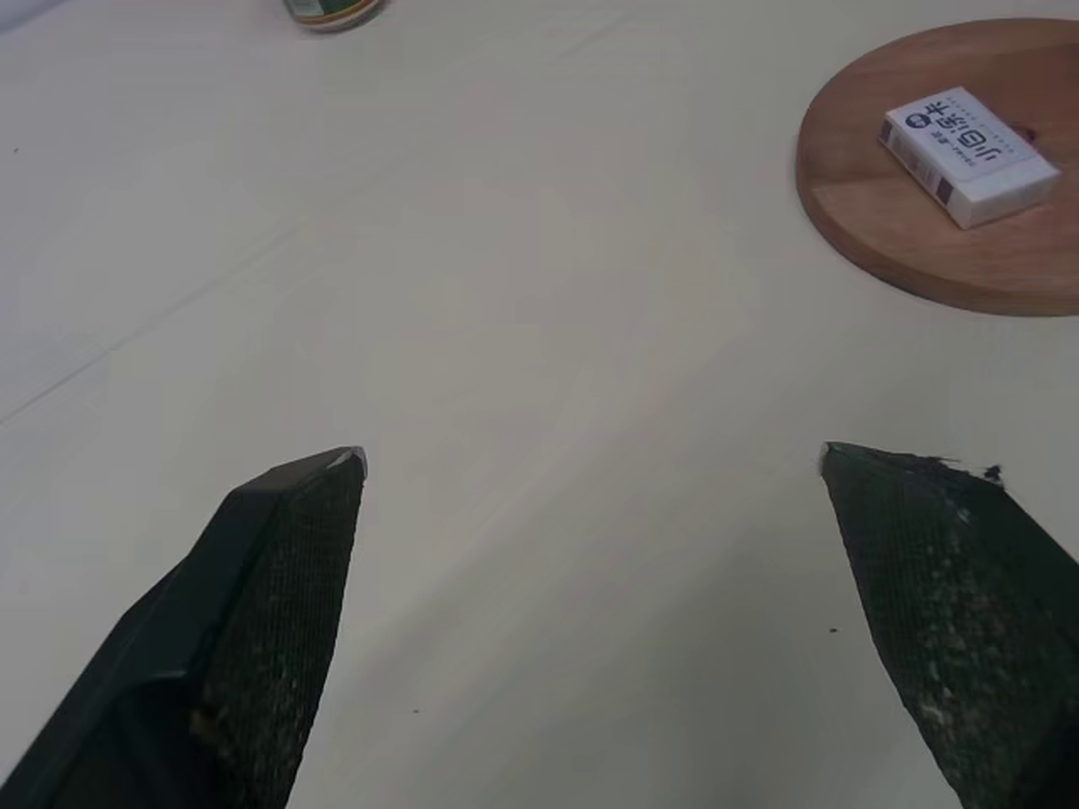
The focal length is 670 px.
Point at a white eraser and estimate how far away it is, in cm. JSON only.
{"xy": [975, 167], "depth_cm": 21.0}
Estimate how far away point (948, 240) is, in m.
0.215
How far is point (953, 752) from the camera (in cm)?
7.1
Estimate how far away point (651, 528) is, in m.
0.193
